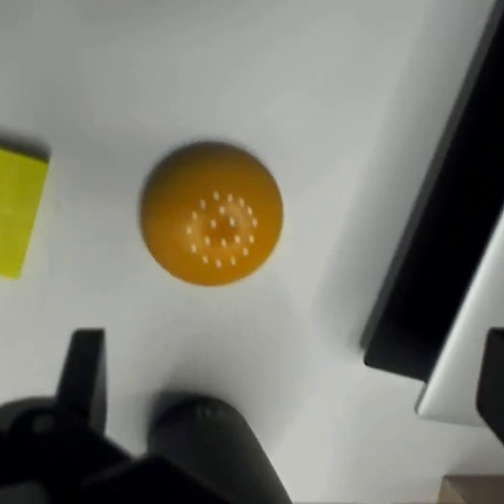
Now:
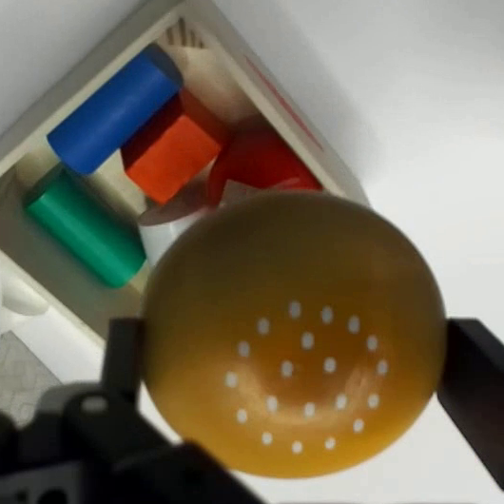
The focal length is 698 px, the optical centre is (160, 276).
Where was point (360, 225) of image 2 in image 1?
moved
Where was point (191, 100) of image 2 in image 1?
out of view
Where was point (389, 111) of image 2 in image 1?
out of view
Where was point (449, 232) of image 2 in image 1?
out of view
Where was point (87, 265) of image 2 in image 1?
out of view
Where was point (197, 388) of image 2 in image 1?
moved
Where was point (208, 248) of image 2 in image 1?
moved
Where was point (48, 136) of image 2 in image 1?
out of view
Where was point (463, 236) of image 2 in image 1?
out of view
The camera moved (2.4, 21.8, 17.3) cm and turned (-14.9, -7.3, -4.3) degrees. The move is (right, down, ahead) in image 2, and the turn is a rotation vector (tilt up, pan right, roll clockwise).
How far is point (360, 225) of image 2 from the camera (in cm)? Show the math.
Same point in image 1: it moved, so can't triangulate
Depth by eye ≈ 15.4 cm
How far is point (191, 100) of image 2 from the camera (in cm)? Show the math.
Same point in image 1: out of view, so can't triangulate
Depth by eye ≈ 31.6 cm
